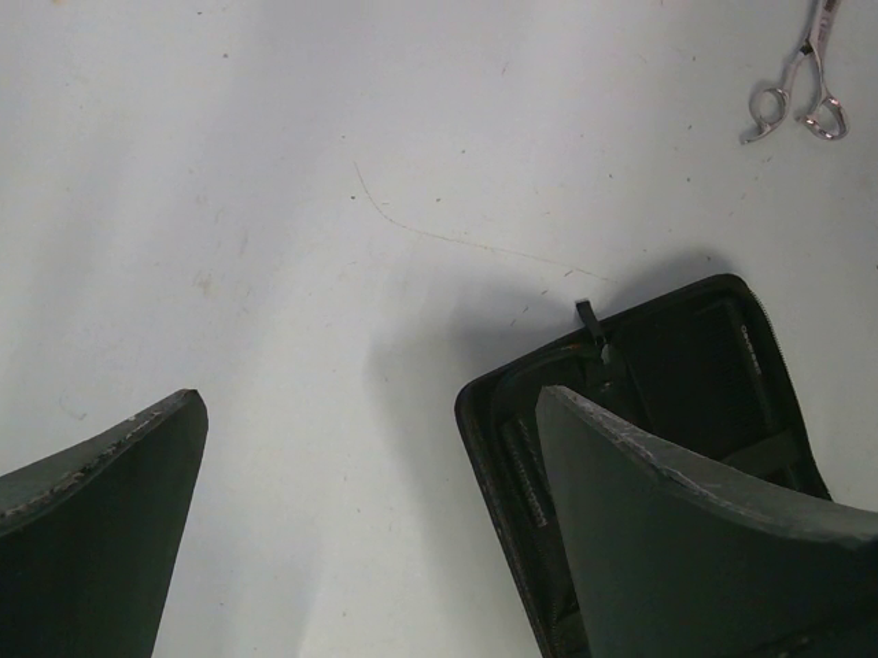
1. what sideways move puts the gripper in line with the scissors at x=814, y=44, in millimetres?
Close to 286 mm to the right.
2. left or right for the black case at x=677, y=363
Going by the photo, right.
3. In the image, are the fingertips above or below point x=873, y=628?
In the image, the fingertips are above point x=873, y=628.
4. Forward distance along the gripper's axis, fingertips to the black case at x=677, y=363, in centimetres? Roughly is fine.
12 cm in the pointing direction.
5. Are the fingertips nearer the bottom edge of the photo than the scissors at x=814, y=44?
Yes.
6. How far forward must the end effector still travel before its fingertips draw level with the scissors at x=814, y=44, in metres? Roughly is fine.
0.30 m.
